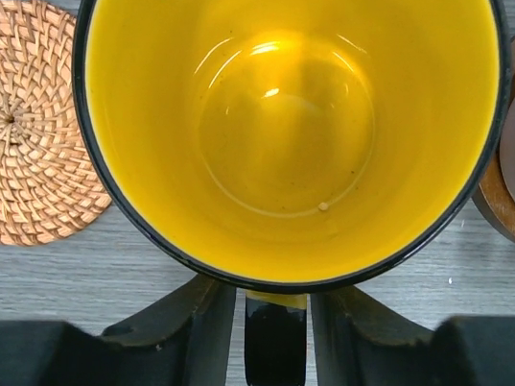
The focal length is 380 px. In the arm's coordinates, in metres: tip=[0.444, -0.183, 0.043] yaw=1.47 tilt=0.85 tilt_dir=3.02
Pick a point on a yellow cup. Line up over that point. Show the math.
Yellow cup: at (285, 122)
Spot straight below the gripper: (270, 262)
Offset right in the picture ~ 0.005 m
Offset up in the picture ~ 0.055 m
Picture right, in the arm's axes = (cos(yaw), sin(yaw)) = (cos(1.47), sin(1.47)) = (0.101, 0.995)
Picture up, in the arm's axes = (-sin(yaw), cos(yaw)) = (-0.995, 0.101)
Move = offset right * picture right + offset up * picture up = 0.005 * (0.101, 0.995) + 0.055 * (-0.995, 0.101) = (-0.054, 0.011) m
New position = tip + move = (0.444, -0.183) + (-0.054, 0.011) = (0.390, -0.172) m
Length of the move = sqrt((-0.054)**2 + 0.011**2) = 0.055 m
Lined up already (within 0.02 m)? 0.055 >= 0.02, so no
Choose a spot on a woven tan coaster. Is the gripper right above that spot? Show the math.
Woven tan coaster: at (22, 122)
Spot straight below the gripper: (270, 262)
Offset right in the picture ~ -0.109 m
Offset up in the picture ~ 0.057 m
Picture right, in the arm's axes = (cos(yaw), sin(yaw)) = (cos(1.47), sin(1.47)) = (0.101, 0.995)
Picture up, in the arm's axes = (-sin(yaw), cos(yaw)) = (-0.995, 0.101)
Move = offset right * picture right + offset up * picture up = -0.109 * (0.101, 0.995) + 0.057 * (-0.995, 0.101) = (-0.068, -0.103) m
New position = tip + move = (0.444, -0.183) + (-0.068, -0.103) = (0.376, -0.286) m
Length of the move = sqrt((-0.068)**2 + (-0.103)**2) = 0.123 m
Lined up (within 0.02 m)? 0.123 >= 0.02, so no
